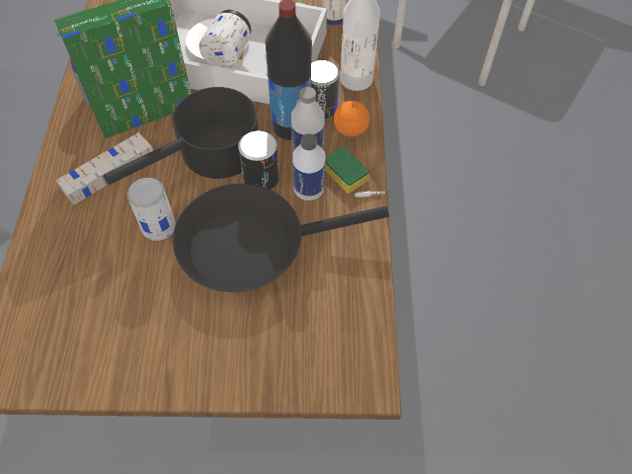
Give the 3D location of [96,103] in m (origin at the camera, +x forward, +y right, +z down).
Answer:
(1.253, -0.444, -0.270)

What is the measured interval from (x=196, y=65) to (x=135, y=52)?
17.2 cm

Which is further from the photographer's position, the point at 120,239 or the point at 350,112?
the point at 350,112

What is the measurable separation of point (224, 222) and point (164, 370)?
312 mm

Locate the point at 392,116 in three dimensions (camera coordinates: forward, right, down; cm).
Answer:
(230.9, 28.5, -45.1)

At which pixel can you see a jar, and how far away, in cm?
[225,39], 132.3 cm

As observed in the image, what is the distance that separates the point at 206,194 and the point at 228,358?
0.330 metres

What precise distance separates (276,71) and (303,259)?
0.362 metres

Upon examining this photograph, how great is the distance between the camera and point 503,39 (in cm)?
254.0

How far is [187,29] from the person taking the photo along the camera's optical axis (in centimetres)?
152.2

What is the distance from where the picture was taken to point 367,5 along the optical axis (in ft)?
4.078

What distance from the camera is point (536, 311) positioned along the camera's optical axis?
74.32 inches

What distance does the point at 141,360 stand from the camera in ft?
3.514

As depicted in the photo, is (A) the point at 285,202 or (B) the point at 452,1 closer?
(A) the point at 285,202

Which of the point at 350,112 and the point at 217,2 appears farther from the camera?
the point at 217,2

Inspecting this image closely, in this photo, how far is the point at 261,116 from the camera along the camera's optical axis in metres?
1.376

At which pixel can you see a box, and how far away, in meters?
(95, 168), 1.248 meters

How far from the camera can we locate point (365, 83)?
1.408 meters

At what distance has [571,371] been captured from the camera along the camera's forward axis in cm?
178.7
